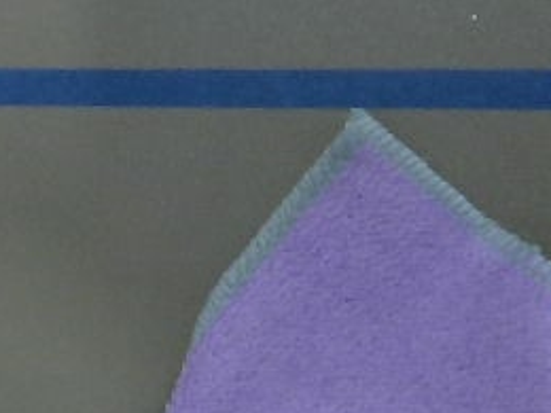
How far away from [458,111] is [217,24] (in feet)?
0.217

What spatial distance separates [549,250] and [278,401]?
0.078 meters

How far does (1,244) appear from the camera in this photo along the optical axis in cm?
26.1

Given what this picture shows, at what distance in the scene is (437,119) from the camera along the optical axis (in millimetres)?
257

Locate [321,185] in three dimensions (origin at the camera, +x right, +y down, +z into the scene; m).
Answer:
(0.012, -0.005, 0.257)

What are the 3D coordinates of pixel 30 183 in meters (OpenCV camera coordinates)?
(-0.066, -0.006, 0.261)

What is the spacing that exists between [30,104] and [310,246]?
0.085 meters

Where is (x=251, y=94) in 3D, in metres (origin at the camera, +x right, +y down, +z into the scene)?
(-0.007, -0.029, 0.260)

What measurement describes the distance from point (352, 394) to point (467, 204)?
5.6cm

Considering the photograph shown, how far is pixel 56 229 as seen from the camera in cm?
26.1

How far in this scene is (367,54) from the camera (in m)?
0.259

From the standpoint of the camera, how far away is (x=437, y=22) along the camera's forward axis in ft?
0.847

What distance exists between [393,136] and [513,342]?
5.9 cm

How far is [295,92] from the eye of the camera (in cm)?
25.9

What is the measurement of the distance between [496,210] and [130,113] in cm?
9.8

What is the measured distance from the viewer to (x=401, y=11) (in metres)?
0.259

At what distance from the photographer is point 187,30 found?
261mm

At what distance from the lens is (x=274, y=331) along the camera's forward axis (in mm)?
254
